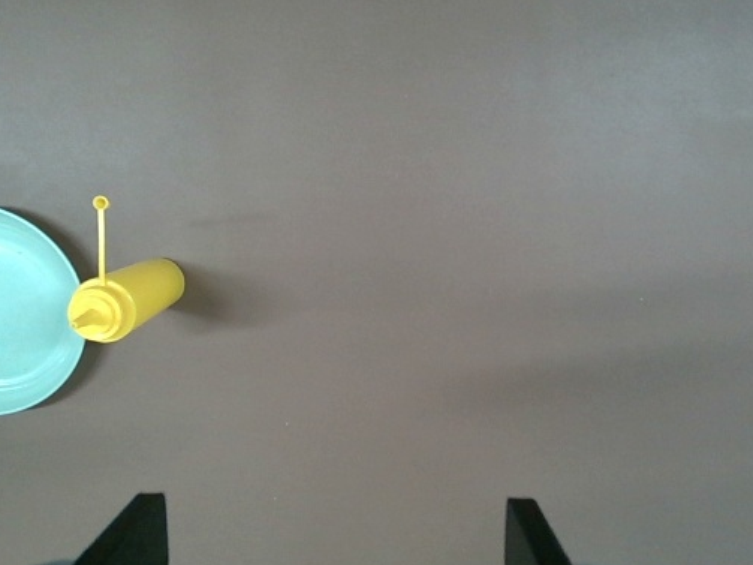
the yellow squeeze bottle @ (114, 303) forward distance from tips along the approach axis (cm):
25.1
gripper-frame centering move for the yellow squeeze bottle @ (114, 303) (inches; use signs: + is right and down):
-6.9, -1.1
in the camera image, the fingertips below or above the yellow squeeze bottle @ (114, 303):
below
